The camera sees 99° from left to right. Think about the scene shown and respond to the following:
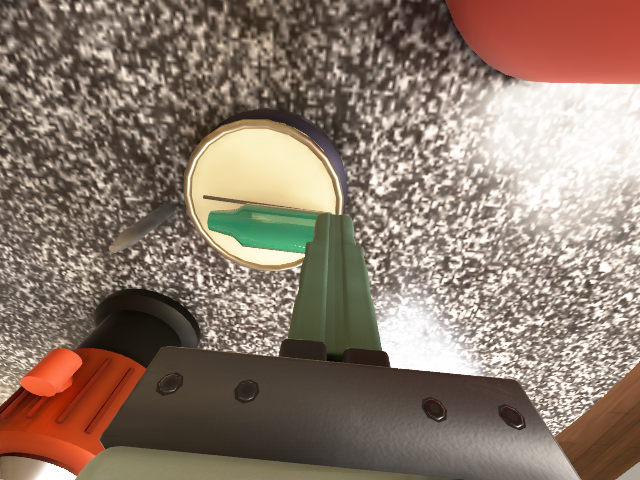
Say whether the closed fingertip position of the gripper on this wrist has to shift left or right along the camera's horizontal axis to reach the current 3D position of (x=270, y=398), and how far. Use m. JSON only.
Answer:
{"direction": "left", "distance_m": 0.018}

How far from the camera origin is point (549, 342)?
1.066ft

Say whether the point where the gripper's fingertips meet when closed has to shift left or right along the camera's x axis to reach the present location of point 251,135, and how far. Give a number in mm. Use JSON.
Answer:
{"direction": "left", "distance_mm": 54}

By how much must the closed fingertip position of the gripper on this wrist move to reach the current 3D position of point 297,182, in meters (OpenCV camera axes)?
(-0.024, -0.033, 0.028)

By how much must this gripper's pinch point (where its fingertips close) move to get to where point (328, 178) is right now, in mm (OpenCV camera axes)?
(-2, -35, 26)

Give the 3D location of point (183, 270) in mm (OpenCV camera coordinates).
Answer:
(-146, 33, 291)

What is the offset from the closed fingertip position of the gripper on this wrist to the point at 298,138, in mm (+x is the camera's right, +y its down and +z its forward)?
(-22, -58, 11)

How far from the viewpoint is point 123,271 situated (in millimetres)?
294

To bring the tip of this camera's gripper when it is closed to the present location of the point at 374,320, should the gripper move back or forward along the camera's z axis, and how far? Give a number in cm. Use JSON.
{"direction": "back", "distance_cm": 8.0}

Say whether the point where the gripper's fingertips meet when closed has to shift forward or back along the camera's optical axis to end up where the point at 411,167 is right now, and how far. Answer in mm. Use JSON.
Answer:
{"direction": "forward", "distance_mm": 64}

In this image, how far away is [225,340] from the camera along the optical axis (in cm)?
34.1

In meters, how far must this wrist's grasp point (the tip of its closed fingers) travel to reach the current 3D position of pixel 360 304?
0.081

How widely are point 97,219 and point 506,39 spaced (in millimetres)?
348

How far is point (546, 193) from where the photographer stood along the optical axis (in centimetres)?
23.9

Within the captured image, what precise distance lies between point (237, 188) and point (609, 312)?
40.9cm

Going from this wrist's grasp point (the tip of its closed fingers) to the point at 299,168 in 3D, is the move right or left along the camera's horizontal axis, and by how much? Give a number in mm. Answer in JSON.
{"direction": "left", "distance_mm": 23}

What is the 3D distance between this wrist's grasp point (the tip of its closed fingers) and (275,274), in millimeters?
141

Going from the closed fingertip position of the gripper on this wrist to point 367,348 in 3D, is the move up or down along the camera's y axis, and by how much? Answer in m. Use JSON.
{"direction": "down", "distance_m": 0.039}

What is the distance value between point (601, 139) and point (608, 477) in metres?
3.590

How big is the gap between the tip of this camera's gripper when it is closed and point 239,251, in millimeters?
96
